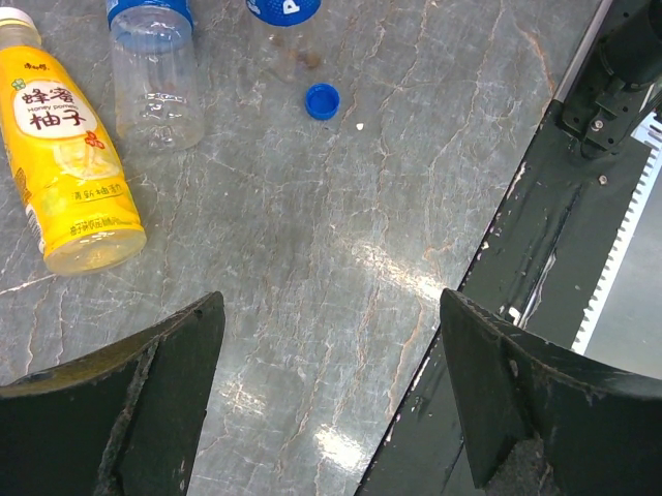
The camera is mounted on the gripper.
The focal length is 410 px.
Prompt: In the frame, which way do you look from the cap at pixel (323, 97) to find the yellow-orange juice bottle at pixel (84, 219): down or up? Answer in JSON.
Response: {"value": "down"}

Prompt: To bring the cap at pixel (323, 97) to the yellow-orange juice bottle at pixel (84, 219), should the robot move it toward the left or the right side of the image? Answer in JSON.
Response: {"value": "left"}

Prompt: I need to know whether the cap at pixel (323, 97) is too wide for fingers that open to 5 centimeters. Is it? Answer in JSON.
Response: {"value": false}

